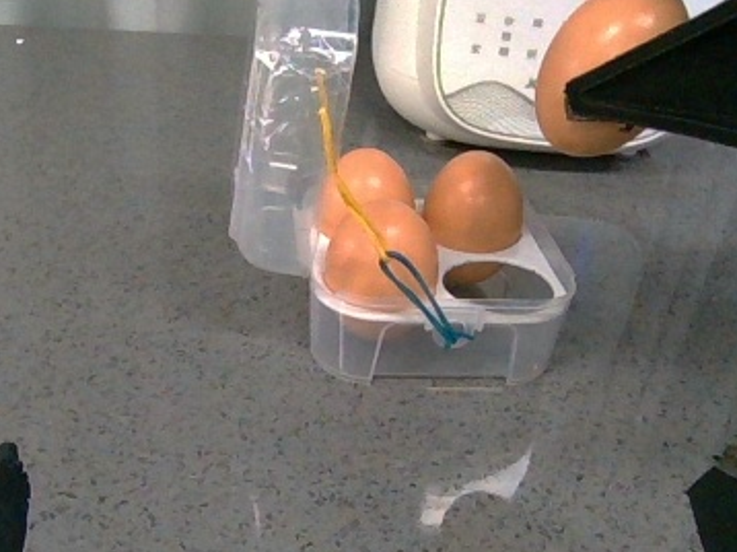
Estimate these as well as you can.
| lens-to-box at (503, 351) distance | 31.6 cm |
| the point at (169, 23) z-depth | 72.2 cm |
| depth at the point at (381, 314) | 29.8 cm |
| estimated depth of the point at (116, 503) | 25.1 cm |
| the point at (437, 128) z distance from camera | 51.4 cm |
